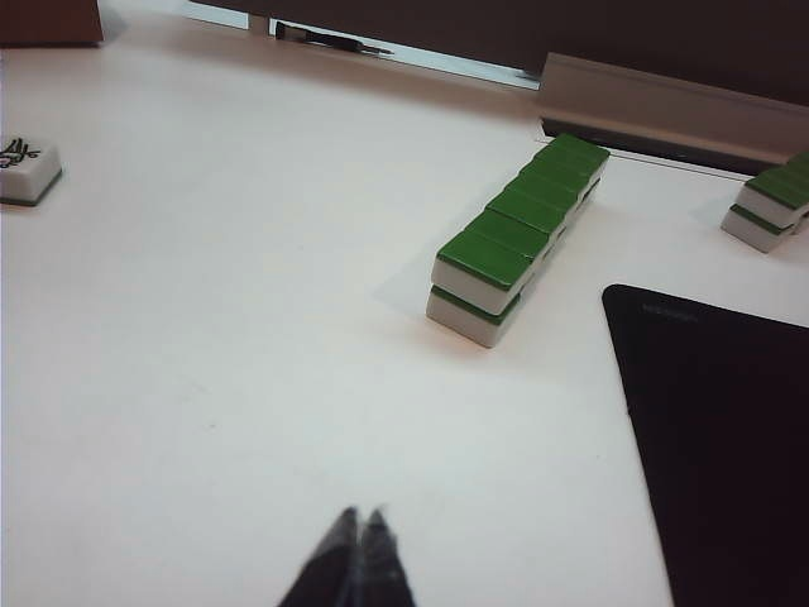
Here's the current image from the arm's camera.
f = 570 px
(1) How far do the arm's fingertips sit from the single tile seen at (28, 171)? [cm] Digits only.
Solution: 33.3
